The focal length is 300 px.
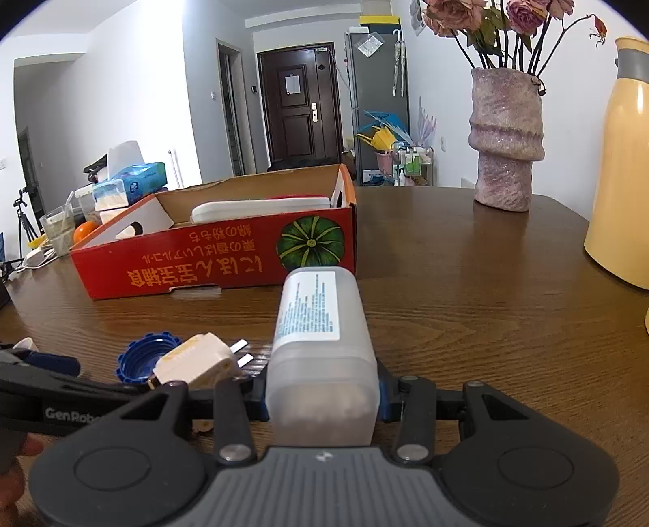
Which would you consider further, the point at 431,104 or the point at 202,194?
the point at 431,104

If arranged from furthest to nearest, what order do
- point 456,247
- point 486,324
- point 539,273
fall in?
point 456,247
point 539,273
point 486,324

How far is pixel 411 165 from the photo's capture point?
5.657 feet

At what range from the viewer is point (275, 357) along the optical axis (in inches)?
4.00

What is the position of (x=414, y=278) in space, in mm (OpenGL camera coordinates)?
(83, 14, -274)

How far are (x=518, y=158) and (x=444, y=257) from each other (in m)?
0.253

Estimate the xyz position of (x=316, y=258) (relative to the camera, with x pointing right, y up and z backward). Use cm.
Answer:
(-0.8, 3.0, -26.5)

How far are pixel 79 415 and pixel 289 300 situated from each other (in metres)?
0.112

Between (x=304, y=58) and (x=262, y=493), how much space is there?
197.46 inches

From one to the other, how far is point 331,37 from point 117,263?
482.9 centimetres

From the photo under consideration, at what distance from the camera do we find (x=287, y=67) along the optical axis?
3.635 metres

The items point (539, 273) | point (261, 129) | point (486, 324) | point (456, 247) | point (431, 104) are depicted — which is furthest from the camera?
point (261, 129)

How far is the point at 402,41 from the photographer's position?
6.694ft

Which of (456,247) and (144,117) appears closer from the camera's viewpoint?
(456,247)

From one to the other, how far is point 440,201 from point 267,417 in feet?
1.572

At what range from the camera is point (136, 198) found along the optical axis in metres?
0.457

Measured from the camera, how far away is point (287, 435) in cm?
9.8

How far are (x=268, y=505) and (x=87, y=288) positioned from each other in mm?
374

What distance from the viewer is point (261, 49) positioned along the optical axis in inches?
135.20

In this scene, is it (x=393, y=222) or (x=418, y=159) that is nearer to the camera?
(x=393, y=222)

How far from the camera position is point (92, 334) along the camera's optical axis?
9.44 inches

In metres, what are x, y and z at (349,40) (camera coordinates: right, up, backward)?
(0.219, 2.403, -2.120)

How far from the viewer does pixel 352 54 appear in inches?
86.89
